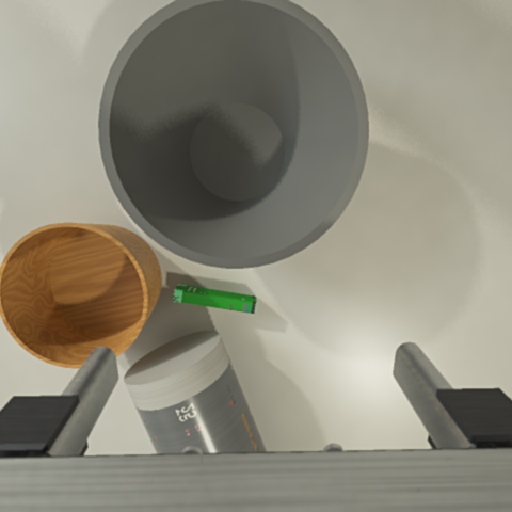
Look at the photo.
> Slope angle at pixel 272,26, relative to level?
65°
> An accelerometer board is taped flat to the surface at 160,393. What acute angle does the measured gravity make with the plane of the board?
83°
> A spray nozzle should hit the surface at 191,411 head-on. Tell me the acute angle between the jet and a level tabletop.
76°
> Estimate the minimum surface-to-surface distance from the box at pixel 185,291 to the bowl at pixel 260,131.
43 millimetres
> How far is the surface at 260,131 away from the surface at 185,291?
107 millimetres
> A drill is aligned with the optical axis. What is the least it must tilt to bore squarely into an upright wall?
82°
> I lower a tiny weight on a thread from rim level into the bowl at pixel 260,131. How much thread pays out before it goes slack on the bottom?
54 millimetres
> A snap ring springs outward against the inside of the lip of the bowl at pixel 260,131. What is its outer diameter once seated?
113 millimetres
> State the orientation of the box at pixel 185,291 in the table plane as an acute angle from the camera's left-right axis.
10°
